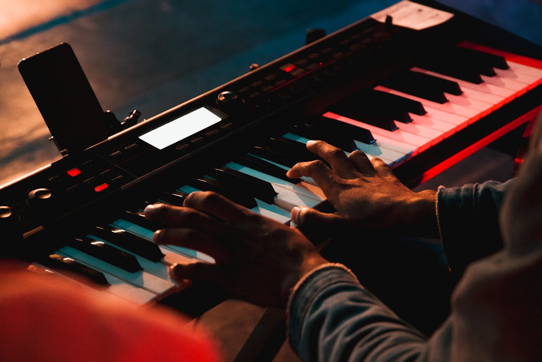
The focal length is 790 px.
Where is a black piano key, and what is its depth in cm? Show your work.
Position in the image: (334, 132)
Edge pixels: (296, 125), (374, 140)
Apparent span = √((374 - 296)² + (140 - 125)²) = 79 px
Actual span ≈ 9.0 cm
Distance from the camera = focal length × actual span / apparent span = 790 × 9.0 / 79 = 90.0 cm
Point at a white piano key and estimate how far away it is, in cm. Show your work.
Position in the image: (110, 289)
Edge pixels: (32, 265), (155, 299)
Apparent span = √((155 - 32)² + (299 - 265)²) = 128 px
Actual span ≈ 11.1 cm
Distance from the camera = focal length × actual span / apparent span = 790 × 11.1 / 128 = 68.5 cm
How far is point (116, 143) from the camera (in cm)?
82.4
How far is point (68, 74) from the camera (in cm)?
78.4
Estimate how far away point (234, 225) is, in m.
0.682
